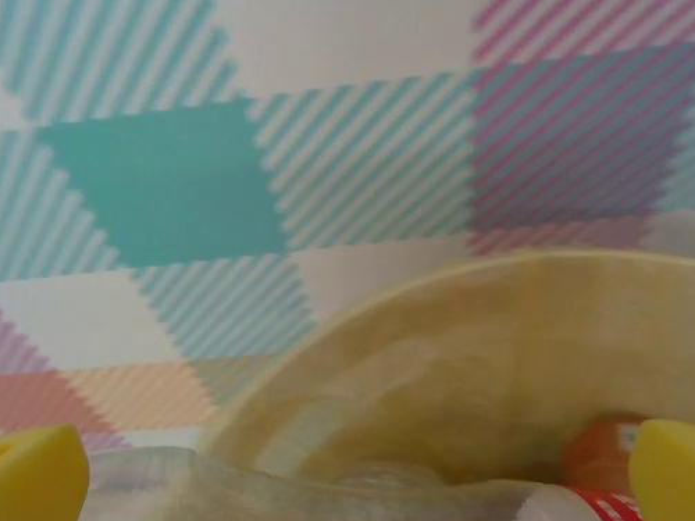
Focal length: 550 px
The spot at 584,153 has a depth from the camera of twenty-three centimetres.
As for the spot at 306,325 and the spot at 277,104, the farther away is the spot at 306,325.
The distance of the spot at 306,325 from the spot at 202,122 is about fourteen centimetres.
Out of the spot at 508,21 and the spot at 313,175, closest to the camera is the spot at 508,21.
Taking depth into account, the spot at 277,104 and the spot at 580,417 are nineteen centimetres apart.
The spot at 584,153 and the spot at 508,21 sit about seven centimetres from each other.
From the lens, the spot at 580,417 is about twenty-five centimetres away.
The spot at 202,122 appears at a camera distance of twenty-two centimetres.
